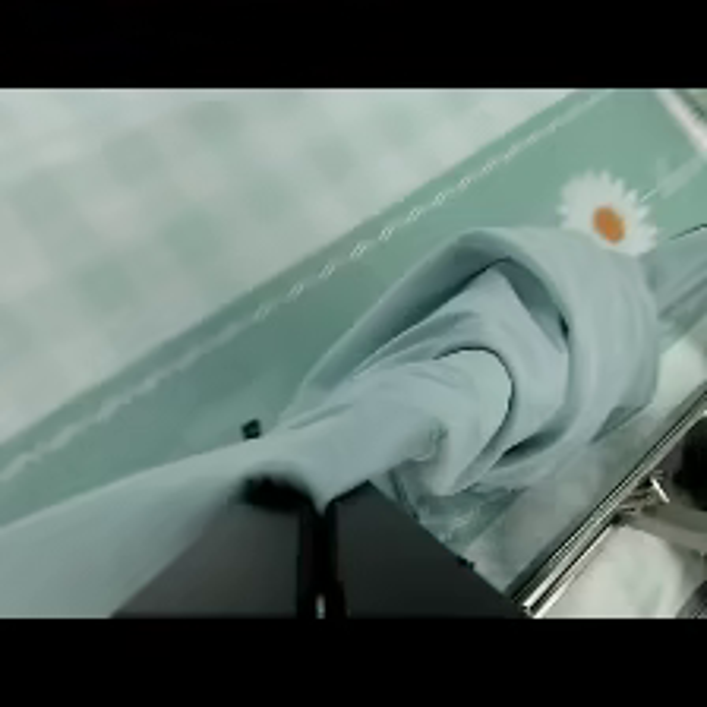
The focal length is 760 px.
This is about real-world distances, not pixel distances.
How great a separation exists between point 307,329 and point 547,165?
1.028 ft

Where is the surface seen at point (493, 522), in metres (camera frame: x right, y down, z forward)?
(0.130, 0.125, 0.602)

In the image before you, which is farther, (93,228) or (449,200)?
(449,200)

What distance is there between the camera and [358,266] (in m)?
0.62

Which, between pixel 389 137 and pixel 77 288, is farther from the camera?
pixel 389 137

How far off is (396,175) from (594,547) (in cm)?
35.5

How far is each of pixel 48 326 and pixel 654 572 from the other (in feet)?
1.74

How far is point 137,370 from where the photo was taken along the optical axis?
1.719 ft

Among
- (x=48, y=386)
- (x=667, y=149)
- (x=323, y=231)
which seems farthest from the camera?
(x=667, y=149)

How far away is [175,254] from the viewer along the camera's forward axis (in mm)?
559

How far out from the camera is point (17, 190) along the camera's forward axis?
527mm

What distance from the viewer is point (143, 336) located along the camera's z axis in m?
0.53

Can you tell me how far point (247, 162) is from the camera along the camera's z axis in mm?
604

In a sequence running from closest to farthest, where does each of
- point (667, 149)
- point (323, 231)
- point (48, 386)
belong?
point (48, 386), point (323, 231), point (667, 149)

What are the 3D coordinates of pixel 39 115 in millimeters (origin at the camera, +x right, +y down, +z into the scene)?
(-210, -181, 548)

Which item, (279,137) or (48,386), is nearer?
(48,386)

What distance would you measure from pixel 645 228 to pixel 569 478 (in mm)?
285

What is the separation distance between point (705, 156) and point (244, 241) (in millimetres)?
540

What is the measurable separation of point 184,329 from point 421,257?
0.22 meters

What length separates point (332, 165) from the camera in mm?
634

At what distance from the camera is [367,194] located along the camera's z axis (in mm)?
640

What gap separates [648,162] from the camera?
781mm

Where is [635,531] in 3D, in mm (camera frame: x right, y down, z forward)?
(263, 143, 650)
